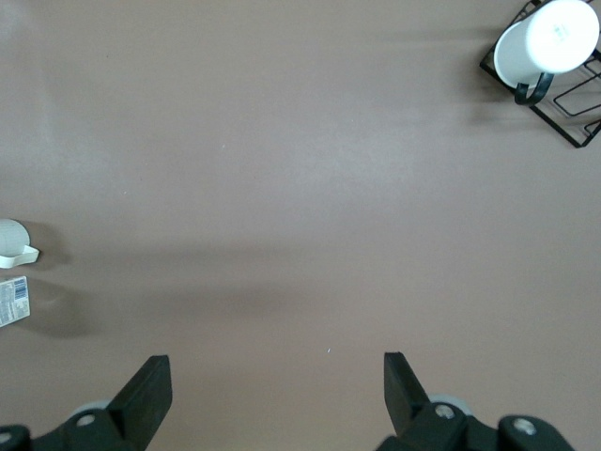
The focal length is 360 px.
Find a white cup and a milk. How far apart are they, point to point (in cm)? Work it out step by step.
White cup: pixel (546, 42), depth ≈ 45.4 cm
Milk: pixel (10, 301), depth ≈ 60.7 cm
Gap in the image plane ≈ 87.5 cm
Depth gap = 60.7 − 45.4 = 15.3 cm
Straight-line distance = √(gap in the image plane² + depth gap²) = √(87.5² + 15.3²) = 88.8 cm
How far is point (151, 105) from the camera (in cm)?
60.4
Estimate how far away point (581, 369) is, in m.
0.648
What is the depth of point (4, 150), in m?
0.611
